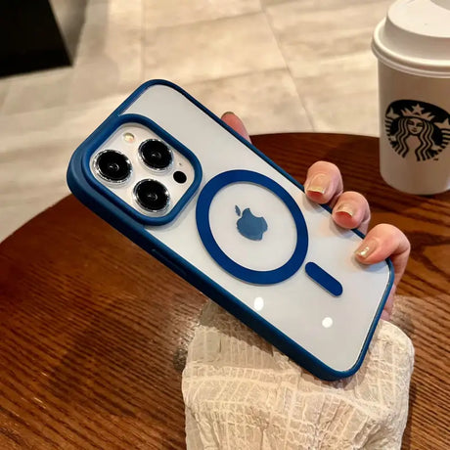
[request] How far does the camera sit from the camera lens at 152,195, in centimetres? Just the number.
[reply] 33.8
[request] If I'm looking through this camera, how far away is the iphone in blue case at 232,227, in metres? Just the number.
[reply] 0.357
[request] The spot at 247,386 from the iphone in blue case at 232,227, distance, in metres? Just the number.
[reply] 0.067
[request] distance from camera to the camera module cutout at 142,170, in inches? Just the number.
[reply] 13.6
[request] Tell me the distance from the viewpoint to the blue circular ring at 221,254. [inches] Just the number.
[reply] 13.6
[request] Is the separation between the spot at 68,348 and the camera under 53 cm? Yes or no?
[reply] Yes.
